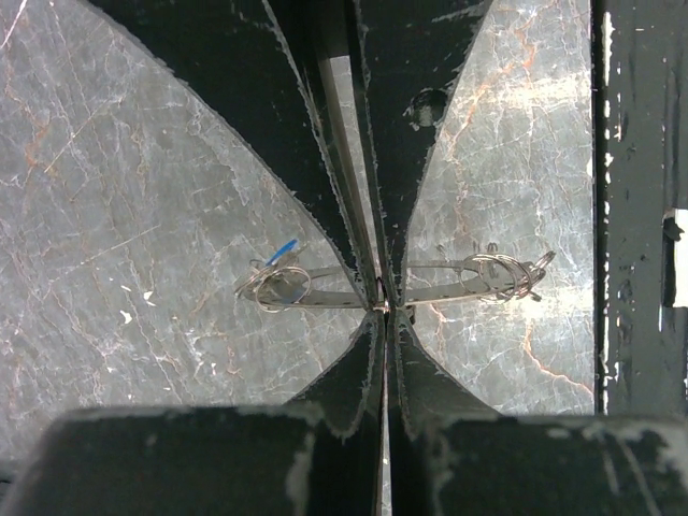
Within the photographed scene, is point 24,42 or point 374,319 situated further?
point 24,42

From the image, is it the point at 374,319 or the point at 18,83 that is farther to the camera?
the point at 18,83

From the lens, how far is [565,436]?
1.18 inches

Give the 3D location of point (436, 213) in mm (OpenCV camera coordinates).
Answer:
(66, -32, 324)

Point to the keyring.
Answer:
[329, 300]

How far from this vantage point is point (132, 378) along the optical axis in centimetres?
38.1

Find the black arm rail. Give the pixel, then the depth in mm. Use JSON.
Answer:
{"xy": [682, 214], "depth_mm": 296}

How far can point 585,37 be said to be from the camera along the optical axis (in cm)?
29.1

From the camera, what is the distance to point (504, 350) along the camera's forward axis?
1.086 feet

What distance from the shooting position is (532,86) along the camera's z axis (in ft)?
0.99

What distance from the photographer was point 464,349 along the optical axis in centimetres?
33.6

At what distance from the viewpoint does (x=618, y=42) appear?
28.8 cm

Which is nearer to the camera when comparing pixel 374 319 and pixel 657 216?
pixel 374 319

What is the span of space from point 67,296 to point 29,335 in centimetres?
4.7

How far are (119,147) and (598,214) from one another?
13.59 inches

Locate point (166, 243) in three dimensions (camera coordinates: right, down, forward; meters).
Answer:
(-0.130, -0.011, 0.359)

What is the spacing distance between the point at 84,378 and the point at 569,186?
395 millimetres

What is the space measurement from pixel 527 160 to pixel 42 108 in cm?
34.8

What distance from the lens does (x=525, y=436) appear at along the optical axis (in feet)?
0.10
